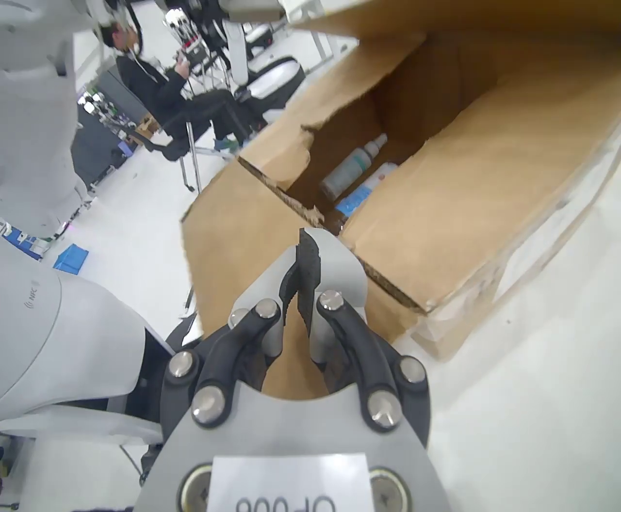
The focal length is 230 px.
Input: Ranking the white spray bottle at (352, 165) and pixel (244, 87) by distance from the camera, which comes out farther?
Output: pixel (244, 87)
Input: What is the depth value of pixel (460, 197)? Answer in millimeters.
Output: 133 mm
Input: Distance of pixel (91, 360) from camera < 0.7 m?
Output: yes
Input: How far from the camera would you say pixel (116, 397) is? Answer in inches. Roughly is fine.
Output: 15 in
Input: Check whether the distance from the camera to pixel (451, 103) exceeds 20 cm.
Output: yes
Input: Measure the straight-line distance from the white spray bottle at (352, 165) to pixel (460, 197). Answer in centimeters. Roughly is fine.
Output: 26 cm
